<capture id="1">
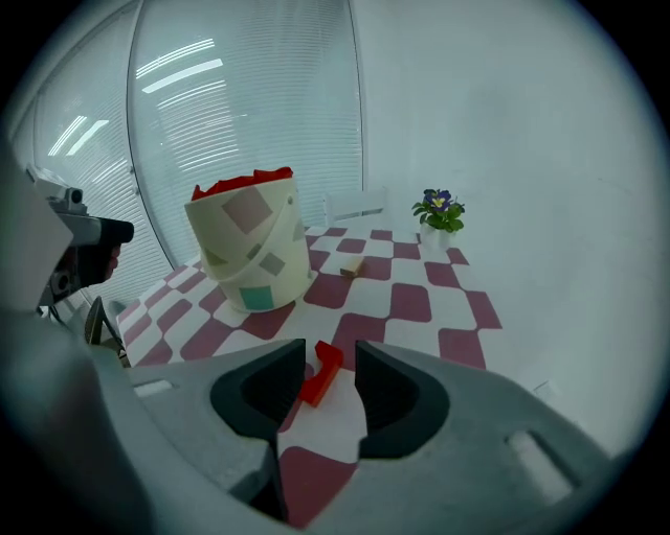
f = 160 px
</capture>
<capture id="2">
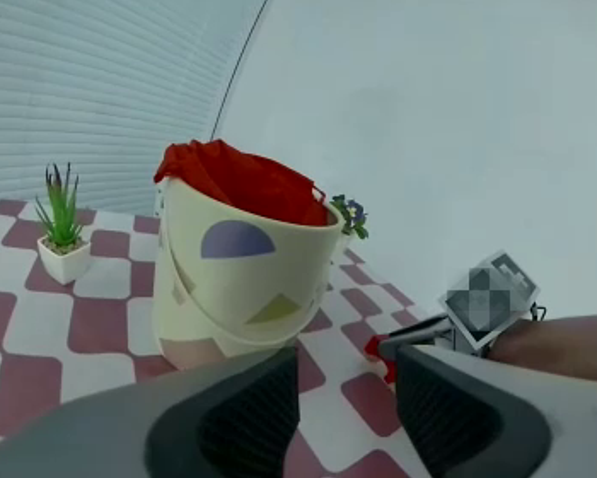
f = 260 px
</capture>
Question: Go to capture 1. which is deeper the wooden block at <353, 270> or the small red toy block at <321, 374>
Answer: wooden block

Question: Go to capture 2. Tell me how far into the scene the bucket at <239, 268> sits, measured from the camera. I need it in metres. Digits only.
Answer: 0.197

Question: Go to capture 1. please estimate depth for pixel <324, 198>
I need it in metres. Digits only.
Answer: 0.653

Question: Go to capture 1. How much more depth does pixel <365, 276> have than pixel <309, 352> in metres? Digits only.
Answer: 0.120

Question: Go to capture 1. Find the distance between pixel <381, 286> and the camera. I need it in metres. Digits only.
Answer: 0.275

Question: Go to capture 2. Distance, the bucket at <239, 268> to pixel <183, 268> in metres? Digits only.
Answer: 0.049

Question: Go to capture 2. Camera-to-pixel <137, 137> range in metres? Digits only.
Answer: 0.591

